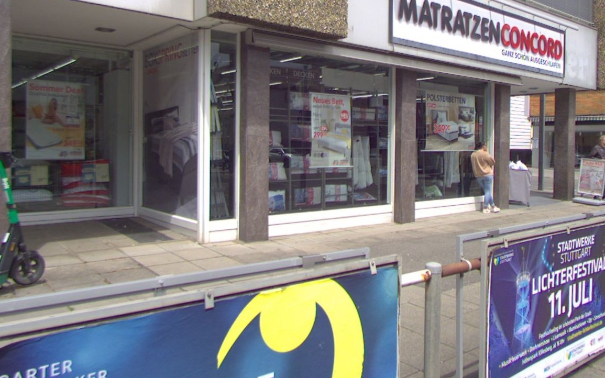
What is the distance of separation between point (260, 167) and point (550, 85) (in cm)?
972

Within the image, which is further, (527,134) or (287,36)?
(527,134)

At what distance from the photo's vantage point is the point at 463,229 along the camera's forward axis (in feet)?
28.4

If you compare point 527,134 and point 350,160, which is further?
point 527,134

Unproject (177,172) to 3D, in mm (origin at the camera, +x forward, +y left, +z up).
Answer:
(7898, 1865, 243)

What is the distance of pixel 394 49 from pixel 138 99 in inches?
175

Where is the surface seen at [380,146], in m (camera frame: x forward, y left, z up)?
(10.37, -1.56, 0.83)

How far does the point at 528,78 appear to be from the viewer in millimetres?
12097

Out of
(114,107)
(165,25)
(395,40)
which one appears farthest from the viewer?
(114,107)

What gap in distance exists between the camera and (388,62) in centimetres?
862

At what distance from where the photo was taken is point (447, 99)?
10492 mm

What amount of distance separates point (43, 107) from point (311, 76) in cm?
437

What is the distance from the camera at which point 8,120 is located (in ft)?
18.1

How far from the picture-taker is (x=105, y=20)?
696 centimetres

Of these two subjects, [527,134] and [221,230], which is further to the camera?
[527,134]

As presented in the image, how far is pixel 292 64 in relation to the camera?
8.94 meters

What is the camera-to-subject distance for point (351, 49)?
8.02 m

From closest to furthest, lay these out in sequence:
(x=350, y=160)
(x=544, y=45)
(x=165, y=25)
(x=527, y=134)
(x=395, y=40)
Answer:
(x=165, y=25)
(x=395, y=40)
(x=350, y=160)
(x=544, y=45)
(x=527, y=134)

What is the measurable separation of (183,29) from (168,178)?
7.33 ft

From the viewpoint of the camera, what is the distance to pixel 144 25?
284 inches

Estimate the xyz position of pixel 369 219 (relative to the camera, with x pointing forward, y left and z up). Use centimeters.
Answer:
(915, -118, -51)

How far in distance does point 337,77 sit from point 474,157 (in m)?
3.55

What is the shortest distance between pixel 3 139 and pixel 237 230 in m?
3.16
